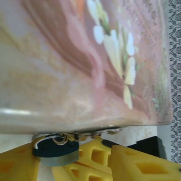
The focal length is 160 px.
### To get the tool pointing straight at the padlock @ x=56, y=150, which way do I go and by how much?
10 mm left; 11 mm up

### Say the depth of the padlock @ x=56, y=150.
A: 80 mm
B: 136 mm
A: 80 mm

